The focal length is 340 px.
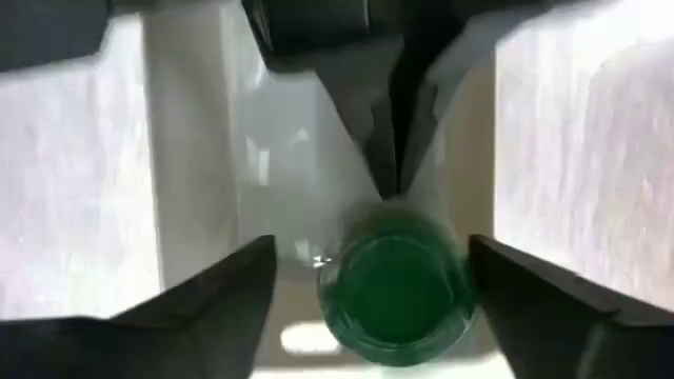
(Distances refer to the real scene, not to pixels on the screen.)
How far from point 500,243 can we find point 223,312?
75mm

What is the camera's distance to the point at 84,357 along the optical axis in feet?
0.12

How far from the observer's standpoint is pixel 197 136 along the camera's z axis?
21.2 cm

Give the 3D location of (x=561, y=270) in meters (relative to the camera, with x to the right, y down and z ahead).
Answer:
(0.052, 0.019, 0.080)

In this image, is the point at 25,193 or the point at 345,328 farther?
the point at 25,193

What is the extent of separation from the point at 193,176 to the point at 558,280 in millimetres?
199

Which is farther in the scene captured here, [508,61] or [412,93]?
[508,61]

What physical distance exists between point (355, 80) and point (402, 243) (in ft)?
0.16

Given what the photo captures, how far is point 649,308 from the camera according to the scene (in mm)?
63

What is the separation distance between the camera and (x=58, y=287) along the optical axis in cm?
21.4

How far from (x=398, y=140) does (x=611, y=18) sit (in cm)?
20.3

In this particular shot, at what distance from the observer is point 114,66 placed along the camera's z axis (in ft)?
0.68

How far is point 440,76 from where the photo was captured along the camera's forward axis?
10.6cm

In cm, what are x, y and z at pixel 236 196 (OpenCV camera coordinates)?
(-6.4, 0.3, 21.4)

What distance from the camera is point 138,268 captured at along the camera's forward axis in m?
0.21

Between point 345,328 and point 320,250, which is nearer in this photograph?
point 345,328

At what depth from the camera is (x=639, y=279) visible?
0.739ft
